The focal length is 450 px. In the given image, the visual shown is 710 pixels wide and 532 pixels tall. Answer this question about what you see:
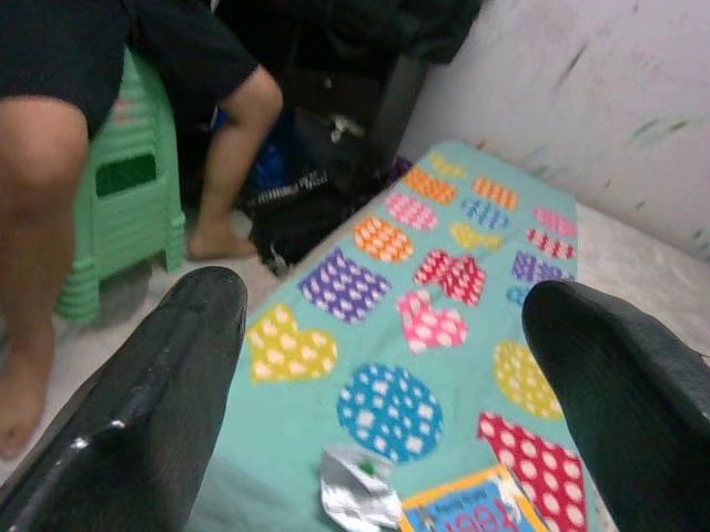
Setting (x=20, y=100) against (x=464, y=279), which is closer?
(x=20, y=100)

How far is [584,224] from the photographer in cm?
127.0

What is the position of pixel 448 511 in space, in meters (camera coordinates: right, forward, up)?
(0.089, 0.441, -0.241)

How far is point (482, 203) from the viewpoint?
1.129 metres

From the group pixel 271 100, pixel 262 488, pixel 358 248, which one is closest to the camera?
pixel 262 488

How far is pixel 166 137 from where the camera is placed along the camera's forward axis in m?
0.946

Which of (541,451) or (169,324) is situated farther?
(541,451)

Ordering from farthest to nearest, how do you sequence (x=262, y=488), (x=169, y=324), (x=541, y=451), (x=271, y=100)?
(x=271, y=100) > (x=541, y=451) > (x=262, y=488) > (x=169, y=324)

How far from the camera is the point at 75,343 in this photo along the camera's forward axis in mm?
919

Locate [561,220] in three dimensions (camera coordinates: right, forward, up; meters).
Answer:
(0.561, 1.238, 0.127)

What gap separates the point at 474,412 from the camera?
56.5 cm

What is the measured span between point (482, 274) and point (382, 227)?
0.207 m

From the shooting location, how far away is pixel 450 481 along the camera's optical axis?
1.539 feet

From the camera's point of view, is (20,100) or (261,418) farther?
(20,100)

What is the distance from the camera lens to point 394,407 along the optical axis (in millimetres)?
531

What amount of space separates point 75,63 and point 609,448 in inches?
31.65

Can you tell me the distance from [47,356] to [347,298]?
1.881 ft

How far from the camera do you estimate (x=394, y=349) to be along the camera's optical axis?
2.000 ft

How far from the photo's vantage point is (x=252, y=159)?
109.9 centimetres

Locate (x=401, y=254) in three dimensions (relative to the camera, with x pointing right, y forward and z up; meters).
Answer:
(0.077, 0.814, 0.021)

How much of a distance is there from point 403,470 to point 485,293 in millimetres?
410

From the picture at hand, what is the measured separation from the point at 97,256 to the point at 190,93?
1.249 feet

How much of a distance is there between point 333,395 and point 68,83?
22.43 inches
